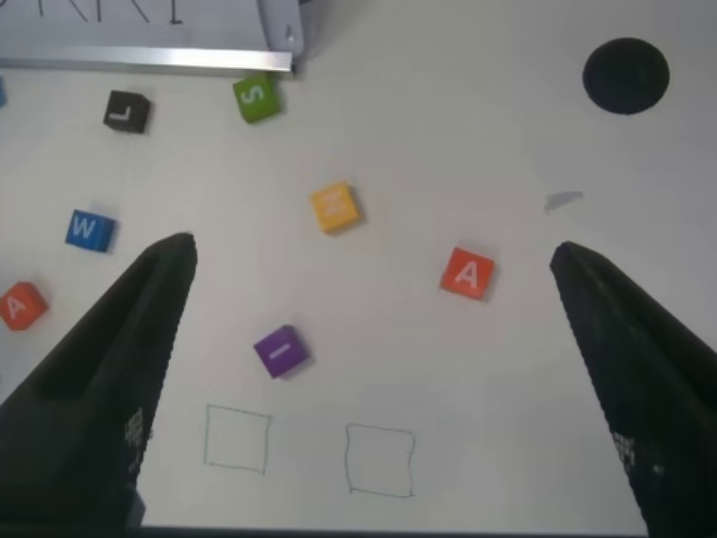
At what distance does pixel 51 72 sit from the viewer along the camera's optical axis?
42.2 cm

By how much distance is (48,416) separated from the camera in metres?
0.07

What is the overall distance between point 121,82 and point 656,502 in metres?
0.46

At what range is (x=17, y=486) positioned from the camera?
2.41 inches

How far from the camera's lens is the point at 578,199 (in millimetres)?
362

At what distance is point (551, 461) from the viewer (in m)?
0.34

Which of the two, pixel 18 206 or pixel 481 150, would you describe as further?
pixel 18 206

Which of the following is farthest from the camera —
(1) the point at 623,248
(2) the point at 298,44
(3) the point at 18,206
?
(3) the point at 18,206

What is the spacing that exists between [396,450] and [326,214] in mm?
182

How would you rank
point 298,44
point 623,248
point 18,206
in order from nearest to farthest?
point 623,248
point 298,44
point 18,206

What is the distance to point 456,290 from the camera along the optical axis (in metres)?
0.35

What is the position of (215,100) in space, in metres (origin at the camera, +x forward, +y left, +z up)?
(0.402, 0.120, 0.141)

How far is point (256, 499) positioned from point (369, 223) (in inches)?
8.95

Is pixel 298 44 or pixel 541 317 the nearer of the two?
pixel 541 317

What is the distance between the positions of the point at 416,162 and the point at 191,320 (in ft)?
0.71

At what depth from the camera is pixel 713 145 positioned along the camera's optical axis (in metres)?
0.36

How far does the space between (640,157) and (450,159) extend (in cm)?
13.5

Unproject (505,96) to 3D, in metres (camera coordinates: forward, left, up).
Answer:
(0.376, -0.112, 0.132)

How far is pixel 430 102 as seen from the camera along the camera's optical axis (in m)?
0.38

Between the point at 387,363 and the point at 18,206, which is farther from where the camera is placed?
the point at 18,206

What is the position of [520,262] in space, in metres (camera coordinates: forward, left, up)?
(0.362, -0.118, 0.005)

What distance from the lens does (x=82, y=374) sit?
80mm

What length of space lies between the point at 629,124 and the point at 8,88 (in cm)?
52.6
